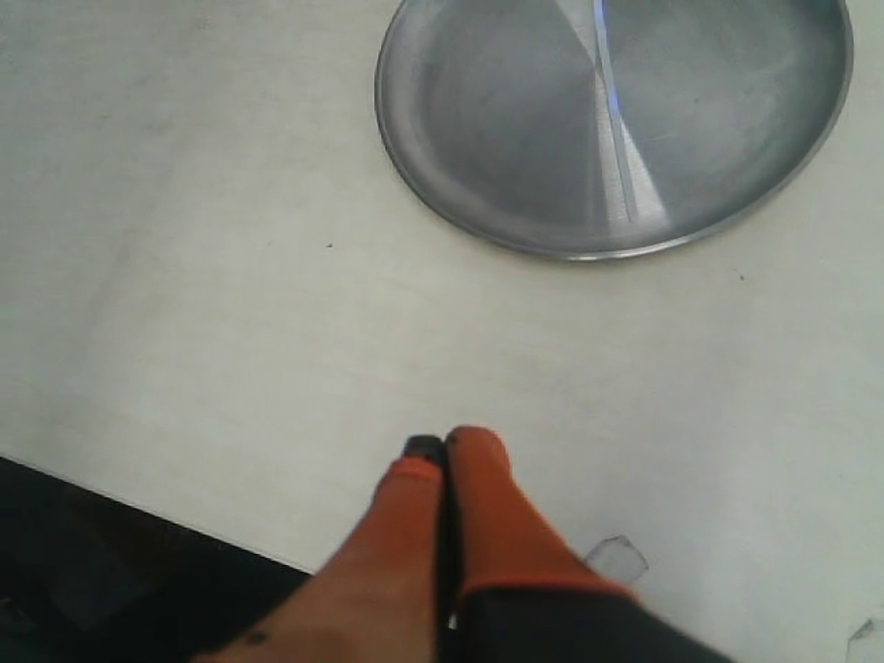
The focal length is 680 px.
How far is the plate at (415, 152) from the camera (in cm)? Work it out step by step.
Real size ~ 24.6 cm
Edge pixels: (380, 131), (830, 131)
Size in pixels = 830 - 380 = 450 px
Depth = focal length * real size / size in pixels = 680 * 24.6 / 450 = 37.2 cm
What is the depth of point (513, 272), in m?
0.37
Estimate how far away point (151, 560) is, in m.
0.38
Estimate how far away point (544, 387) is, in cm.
34.6
